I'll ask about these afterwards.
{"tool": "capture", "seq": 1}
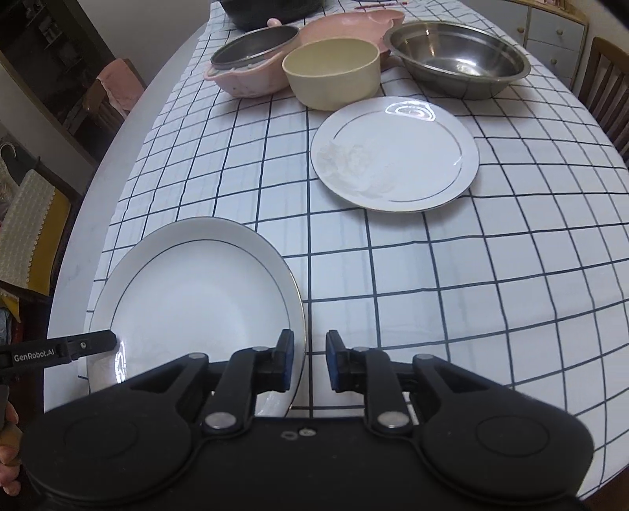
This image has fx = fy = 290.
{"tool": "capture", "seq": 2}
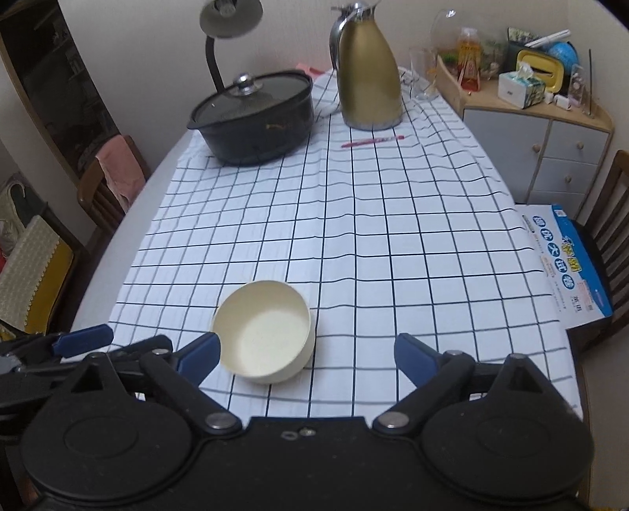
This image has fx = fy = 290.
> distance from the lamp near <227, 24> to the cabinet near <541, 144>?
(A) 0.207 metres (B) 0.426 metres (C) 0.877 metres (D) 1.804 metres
(C)
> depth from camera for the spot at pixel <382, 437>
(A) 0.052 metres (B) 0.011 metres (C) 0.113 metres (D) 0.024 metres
(A)
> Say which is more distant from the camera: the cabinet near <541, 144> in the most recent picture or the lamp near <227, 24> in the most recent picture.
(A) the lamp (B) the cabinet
(B)
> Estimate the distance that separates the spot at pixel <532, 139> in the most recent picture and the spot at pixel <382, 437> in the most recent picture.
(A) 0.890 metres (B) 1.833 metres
(A)
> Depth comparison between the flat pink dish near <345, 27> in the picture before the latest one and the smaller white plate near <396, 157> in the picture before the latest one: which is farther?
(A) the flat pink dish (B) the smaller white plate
(A)
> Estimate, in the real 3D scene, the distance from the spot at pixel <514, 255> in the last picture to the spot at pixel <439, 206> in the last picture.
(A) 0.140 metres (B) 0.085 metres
(A)
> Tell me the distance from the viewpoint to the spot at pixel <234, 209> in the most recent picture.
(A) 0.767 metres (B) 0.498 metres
(B)
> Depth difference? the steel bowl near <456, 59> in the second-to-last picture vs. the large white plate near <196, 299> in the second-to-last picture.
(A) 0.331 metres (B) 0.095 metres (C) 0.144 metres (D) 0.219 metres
(B)
